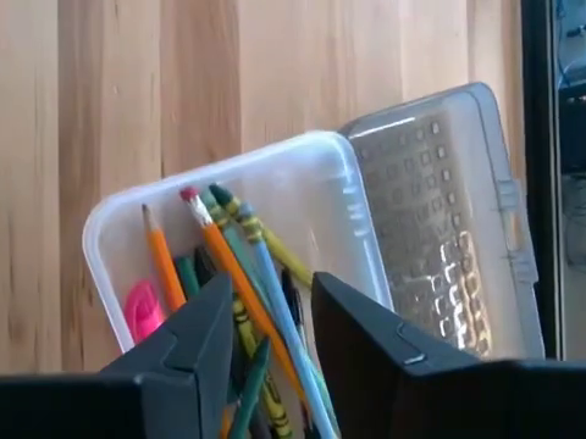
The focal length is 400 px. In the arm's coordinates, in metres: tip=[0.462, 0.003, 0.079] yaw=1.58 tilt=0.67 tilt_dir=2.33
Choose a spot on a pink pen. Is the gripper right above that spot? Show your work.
Pink pen: at (144, 315)
Spot straight below the gripper: (173, 274)
Offset right in the image ≈ -0.013 m
Offset up in the image ≈ -0.016 m
Image right, in the arm's axes = (cos(yaw), sin(yaw)) = (cos(1.58), sin(1.58)) = (-0.009, 1.000)
Image up, in the arm's axes = (-sin(yaw), cos(yaw)) = (-1.000, -0.009)
Move = offset right * image right + offset up * image up = -0.013 * (-0.009, 1.000) + (-0.016) * (-1.000, -0.009) = (0.016, -0.013) m
New position = tip + move = (0.462, 0.003) + (0.016, -0.013) = (0.478, -0.010) m
Distance to move = sqrt(0.016^2 + (-0.013)^2) = 0.021 m
Lined up (within 0.02 m)? 0.021 >= 0.02, so no
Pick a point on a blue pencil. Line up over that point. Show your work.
Blue pencil: at (249, 223)
Spot straight below the gripper: (173, 274)
Offset right in the image ≈ 0.036 m
Offset up in the image ≈ 0.024 m
Image right, in the arm's axes = (cos(yaw), sin(yaw)) = (cos(1.58), sin(1.58)) = (-0.009, 1.000)
Image up, in the arm's axes = (-sin(yaw), cos(yaw)) = (-1.000, -0.009)
Move = offset right * image right + offset up * image up = 0.036 * (-0.009, 1.000) + 0.024 * (-1.000, -0.009) = (-0.024, 0.036) m
New position = tip + move = (0.462, 0.003) + (-0.024, 0.036) = (0.438, 0.039) m
Distance to move = sqrt((-0.024)^2 + 0.036^2) = 0.043 m
Lined up to begin with (within 0.02 m)? 0.043 >= 0.02, so no
